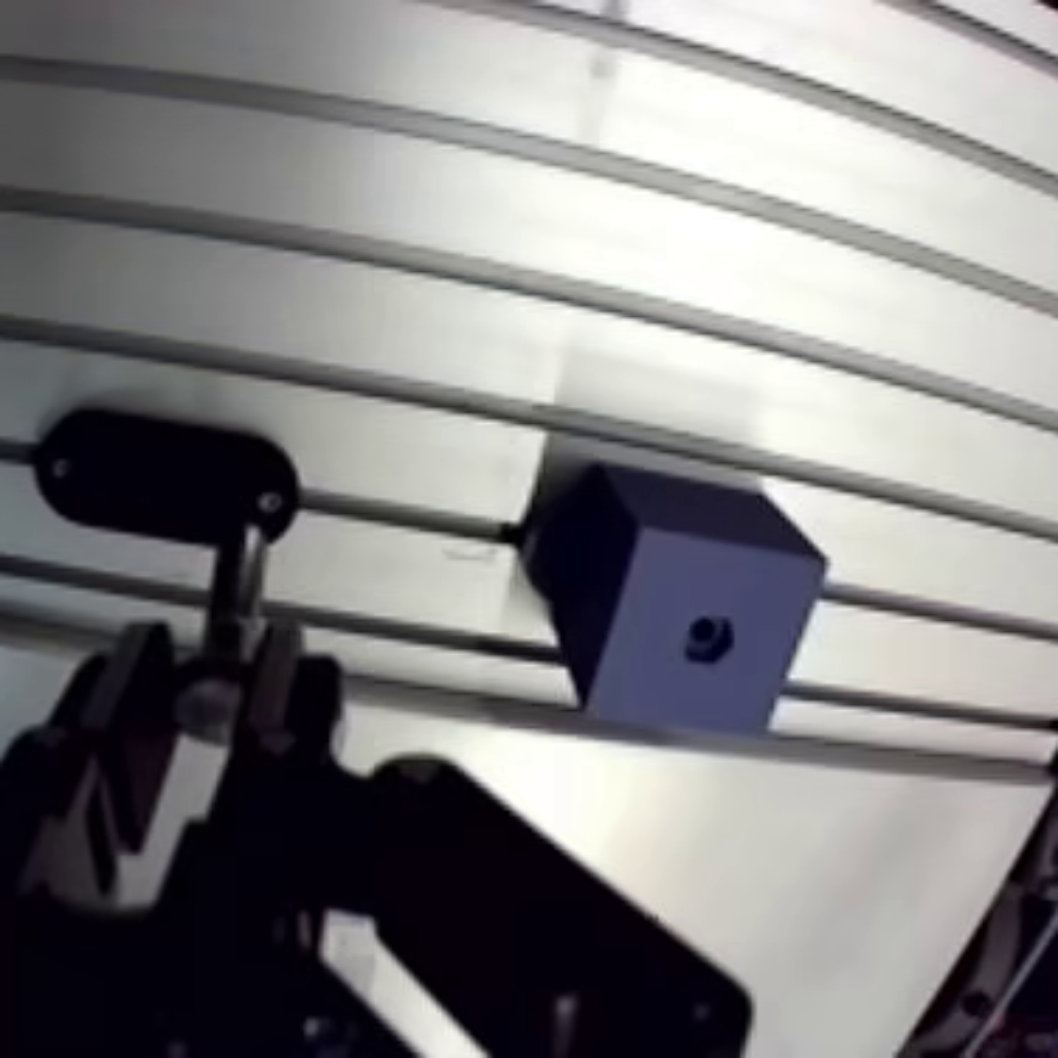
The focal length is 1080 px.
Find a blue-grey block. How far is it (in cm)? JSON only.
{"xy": [679, 572], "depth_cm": 36.3}
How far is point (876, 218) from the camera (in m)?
0.38
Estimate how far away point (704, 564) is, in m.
0.36
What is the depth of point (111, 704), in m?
0.14
